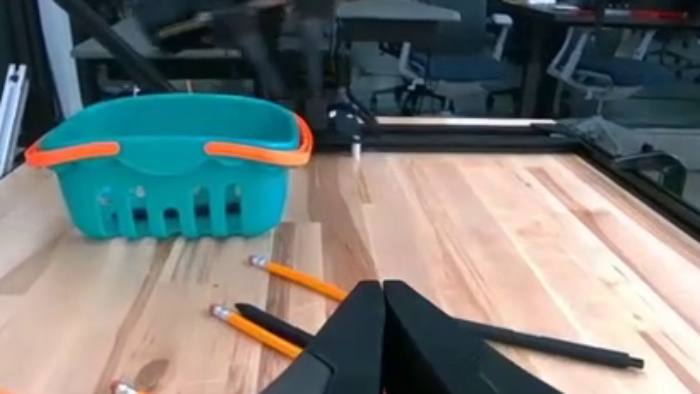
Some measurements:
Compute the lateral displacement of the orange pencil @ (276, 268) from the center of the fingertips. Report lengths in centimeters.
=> Left 5.7 centimeters
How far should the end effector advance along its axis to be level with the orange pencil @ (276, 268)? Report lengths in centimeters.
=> Roughly 31.6 centimeters
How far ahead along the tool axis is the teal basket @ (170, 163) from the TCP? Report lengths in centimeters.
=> Roughly 33.8 centimeters
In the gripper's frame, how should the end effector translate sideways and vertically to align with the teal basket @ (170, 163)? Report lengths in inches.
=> Left 5.6 inches and down 2.7 inches
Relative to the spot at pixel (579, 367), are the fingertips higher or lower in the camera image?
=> Higher
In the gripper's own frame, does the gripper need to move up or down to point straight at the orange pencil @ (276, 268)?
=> Down
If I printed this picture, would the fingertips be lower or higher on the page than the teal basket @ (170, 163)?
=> Lower
